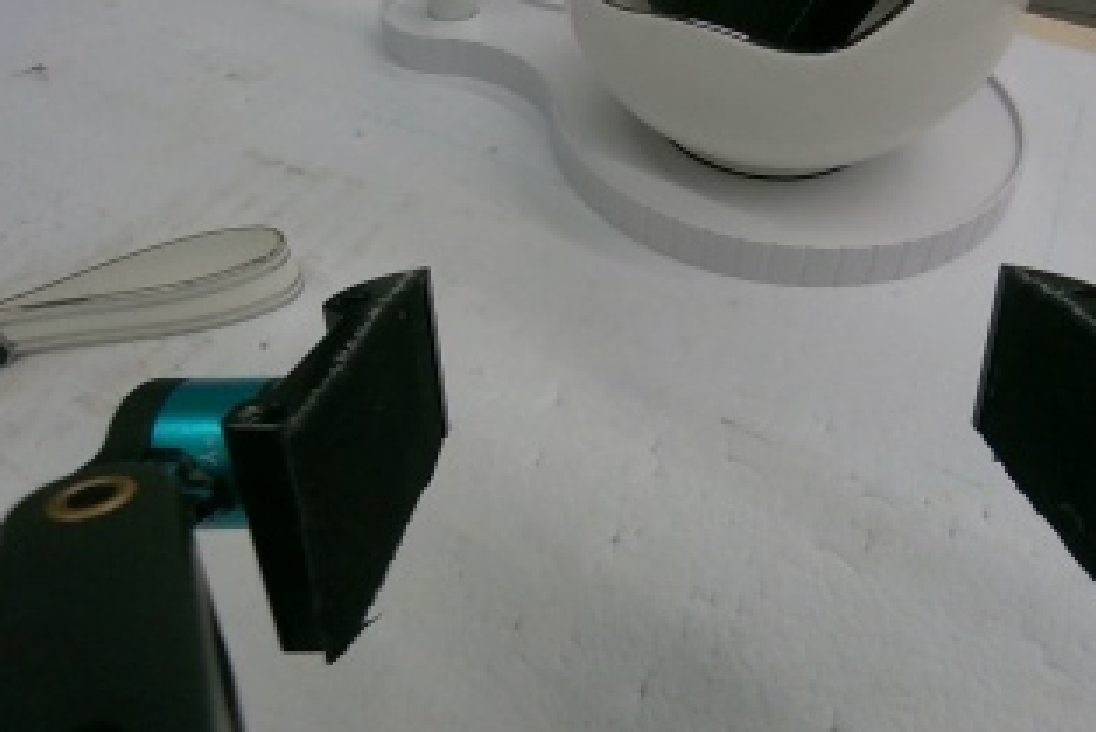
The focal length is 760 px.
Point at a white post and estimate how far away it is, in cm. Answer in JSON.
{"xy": [446, 5], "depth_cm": 30.0}
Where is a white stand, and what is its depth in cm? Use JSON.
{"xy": [866, 225], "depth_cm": 22.7}
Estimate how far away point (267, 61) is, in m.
0.302
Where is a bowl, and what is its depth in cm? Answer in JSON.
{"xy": [779, 113], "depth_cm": 19.6}
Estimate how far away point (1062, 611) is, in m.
0.162
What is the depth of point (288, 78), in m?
0.293
